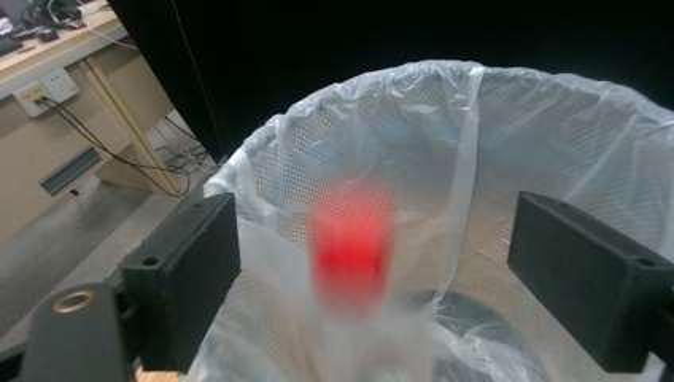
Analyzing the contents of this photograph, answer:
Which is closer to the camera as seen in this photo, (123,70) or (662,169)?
(662,169)

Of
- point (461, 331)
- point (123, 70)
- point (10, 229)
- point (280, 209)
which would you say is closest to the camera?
point (280, 209)

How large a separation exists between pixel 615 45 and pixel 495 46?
180 mm

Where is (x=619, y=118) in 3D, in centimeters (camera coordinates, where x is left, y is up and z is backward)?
(-14.7, 3.8, -17.9)

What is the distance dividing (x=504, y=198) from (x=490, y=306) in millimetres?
138

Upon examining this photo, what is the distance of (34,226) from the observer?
1.694m

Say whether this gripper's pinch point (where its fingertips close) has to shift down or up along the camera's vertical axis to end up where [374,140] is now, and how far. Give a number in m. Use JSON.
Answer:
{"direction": "up", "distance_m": 0.045}

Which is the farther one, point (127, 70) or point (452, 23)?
point (127, 70)

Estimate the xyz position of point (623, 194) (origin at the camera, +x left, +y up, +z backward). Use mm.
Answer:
(-156, -2, -186)

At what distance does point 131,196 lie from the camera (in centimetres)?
172.0

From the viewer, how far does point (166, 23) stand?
1123mm

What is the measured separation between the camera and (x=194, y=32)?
1103mm

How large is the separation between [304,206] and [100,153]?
1400mm

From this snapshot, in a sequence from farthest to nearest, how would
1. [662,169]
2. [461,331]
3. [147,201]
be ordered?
[147,201], [461,331], [662,169]

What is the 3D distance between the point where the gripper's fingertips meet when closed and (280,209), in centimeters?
13.3

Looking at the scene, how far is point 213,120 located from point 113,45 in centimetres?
45.2

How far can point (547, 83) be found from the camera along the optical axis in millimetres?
204

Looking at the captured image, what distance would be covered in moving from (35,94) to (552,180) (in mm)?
1433

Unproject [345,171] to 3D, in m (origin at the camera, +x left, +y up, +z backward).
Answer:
(-0.006, 0.015, -0.262)

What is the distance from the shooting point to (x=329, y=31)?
2.653ft

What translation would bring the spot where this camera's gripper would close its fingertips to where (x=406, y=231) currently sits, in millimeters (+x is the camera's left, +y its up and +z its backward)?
(-51, -28, -190)

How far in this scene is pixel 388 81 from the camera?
0.786ft

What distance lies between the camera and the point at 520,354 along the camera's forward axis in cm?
32.6

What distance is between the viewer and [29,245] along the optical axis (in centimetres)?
159.3

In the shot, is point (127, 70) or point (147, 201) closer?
point (127, 70)

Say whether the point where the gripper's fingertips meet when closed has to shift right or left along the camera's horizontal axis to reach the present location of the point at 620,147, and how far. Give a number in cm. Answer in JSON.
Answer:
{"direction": "right", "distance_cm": 14.0}

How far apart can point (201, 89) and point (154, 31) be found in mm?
232
